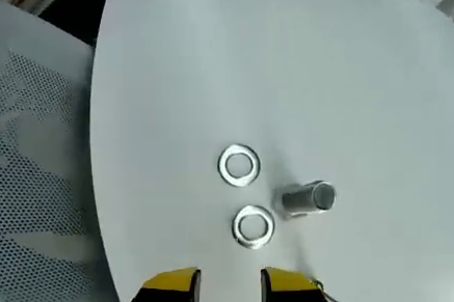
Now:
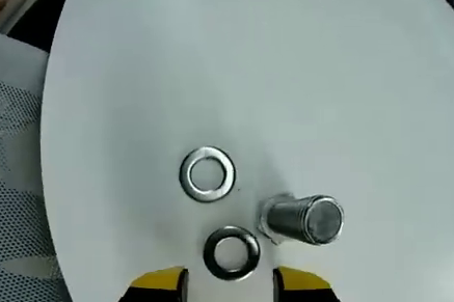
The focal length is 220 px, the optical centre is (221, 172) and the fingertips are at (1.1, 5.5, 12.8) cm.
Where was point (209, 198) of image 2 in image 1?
[238, 184]
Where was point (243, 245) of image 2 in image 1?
[262, 220]
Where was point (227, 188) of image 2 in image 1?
[252, 177]
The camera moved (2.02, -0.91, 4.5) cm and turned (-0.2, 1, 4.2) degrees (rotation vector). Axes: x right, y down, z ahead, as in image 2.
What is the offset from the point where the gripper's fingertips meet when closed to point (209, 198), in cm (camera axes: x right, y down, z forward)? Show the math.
Match in image 1: (238, 184)
Lens distortion: small
With the camera's turn undone = (238, 184) rotated by (0.2, -1, -4.2) degrees = (235, 182)
Disparity in x = 235 - 209 = 26 px
Pixels from centre = 235 - 221 = 14 px
Depth = (focal length * move right - pixels from centre * move ahead) / disparity = (220 * 2.02 - 14 * 4.5) / 26 = (444.4 - 63) / 26 = 381.4 / 26 = 14.7 cm
Right of the camera = (x - centre x) * depth / focal length = (209 - 221) * 14.7 / 220 = -0.8 cm
Down from the camera = (y - centre y) * depth / focal length = (198 - 172) * 14.7 / 220 = 1.7 cm
From the fingertips = (right, down, depth) - fingertips = (-0.8, 1.7, 14.7) - (1.1, 5.5, 12.8) = (-1.9, -3.8, 1.9) cm
Would the fingertips close on that exact spot? no
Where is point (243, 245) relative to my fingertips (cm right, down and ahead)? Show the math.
Match in image 1: (262, 220)
Lens distortion: small
With the camera's turn undone = (262, 220) rotated by (0.2, -1, -4.2) degrees = (261, 216)
Disparity in y = 216 - 245 = -29 px
Pixels from centre = 216 - 172 = 44 px
Depth = (focal length * move down - pixels from centre * move ahead) / disparity = (220 * (-0.91) - 44 * 4.5) / (-29) = (-200.2 - 198) / (-29) = -398.2 / (-29) = 13.7 cm
Right of the camera ≈ 1.4 cm
Down from the camera ≈ 4.8 cm
From the fingertips = (right, down, depth) - fingertips = (1.4, 4.8, 13.7) - (1.1, 5.5, 12.8) = (0.3, -0.7, 0.9) cm
Would the fingertips close on that exact spot? maybe
